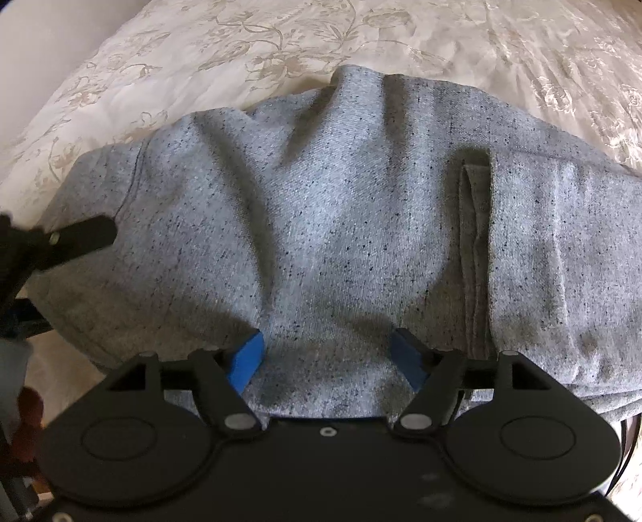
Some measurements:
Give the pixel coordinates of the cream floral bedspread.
(281,40)

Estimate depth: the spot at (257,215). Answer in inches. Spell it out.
six inches

